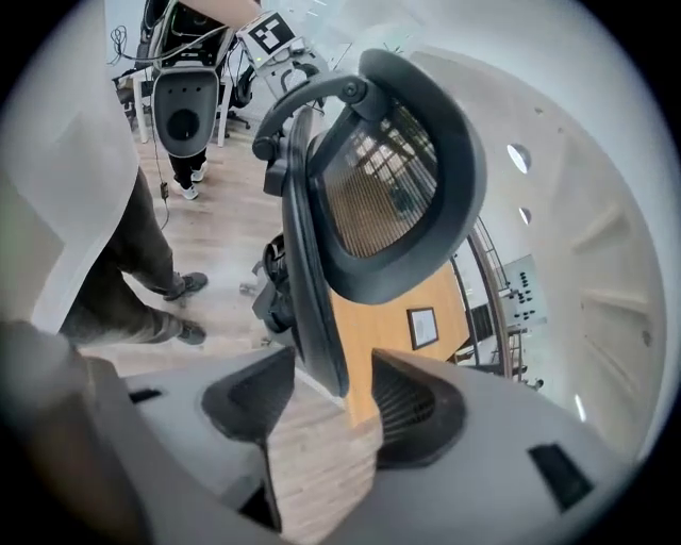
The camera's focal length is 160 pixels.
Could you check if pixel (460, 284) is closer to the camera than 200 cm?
yes
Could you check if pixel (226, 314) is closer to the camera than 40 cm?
no
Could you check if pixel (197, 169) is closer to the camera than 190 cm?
yes
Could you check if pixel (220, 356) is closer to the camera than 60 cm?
no
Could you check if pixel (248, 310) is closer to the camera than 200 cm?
yes
